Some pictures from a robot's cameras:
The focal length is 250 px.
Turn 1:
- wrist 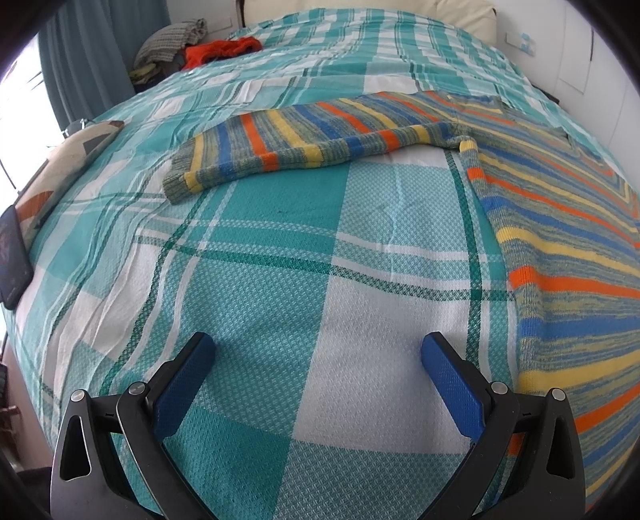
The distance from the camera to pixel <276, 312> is 3.8 in.
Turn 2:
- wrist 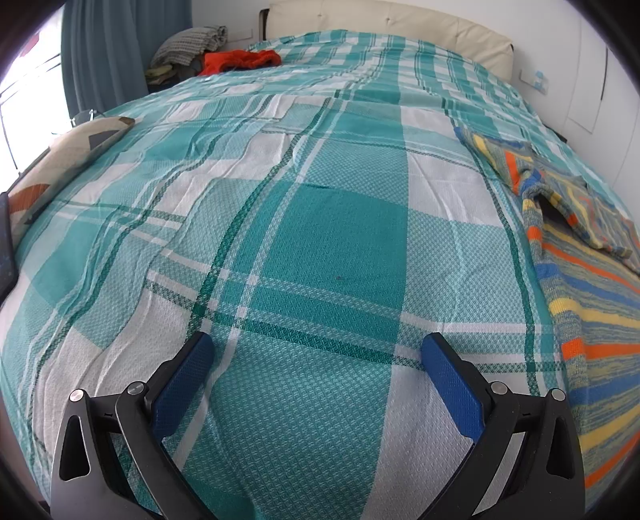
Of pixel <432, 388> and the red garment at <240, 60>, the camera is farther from the red garment at <240, 60>.
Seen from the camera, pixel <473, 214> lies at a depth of 5.5 in.
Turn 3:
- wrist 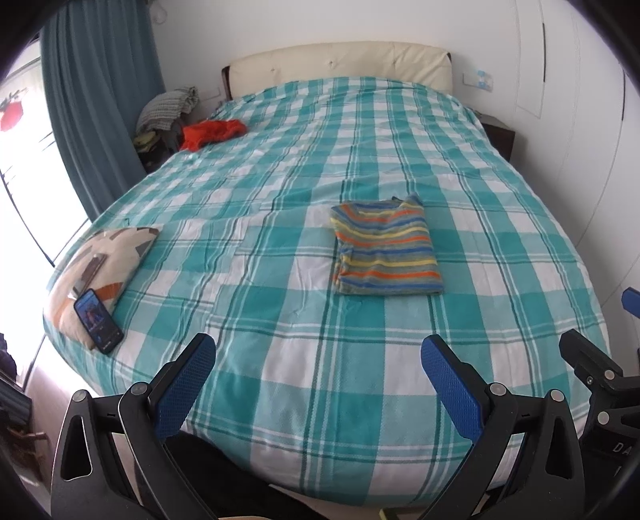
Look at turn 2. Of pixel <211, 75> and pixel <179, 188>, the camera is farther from pixel <211, 75>.
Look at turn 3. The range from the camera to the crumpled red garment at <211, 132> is 45.3 in.
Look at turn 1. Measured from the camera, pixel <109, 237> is 5.3 in away.
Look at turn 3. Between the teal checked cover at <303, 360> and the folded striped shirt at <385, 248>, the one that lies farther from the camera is the folded striped shirt.
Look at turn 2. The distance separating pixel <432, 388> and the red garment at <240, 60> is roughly 49.7 in.
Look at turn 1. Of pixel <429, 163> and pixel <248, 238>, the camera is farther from pixel <429, 163>.
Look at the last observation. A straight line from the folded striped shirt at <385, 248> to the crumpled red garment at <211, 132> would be 48.6 in long.
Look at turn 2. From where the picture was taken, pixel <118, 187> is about 6.3 in away.
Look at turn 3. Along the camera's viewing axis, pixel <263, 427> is 10.7 in out.
